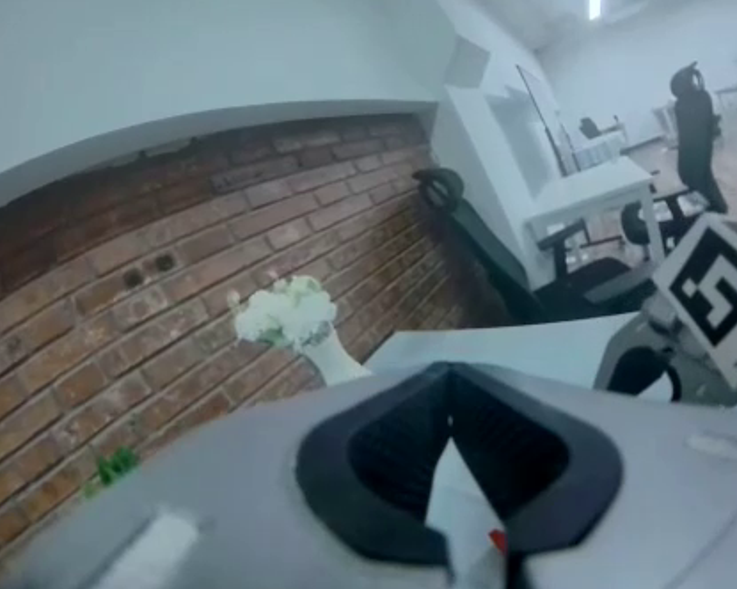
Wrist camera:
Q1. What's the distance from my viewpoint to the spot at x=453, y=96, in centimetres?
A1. about 88.4 centimeters

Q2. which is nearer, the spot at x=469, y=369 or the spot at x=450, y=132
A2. the spot at x=469, y=369

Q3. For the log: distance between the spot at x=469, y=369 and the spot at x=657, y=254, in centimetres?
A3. about 129.9 centimeters

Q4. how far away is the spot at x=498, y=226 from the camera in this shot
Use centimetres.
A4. about 104.4 centimeters

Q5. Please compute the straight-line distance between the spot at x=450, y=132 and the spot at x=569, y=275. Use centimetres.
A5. about 84.6 centimeters

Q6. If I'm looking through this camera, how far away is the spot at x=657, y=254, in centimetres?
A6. about 70.6 centimeters

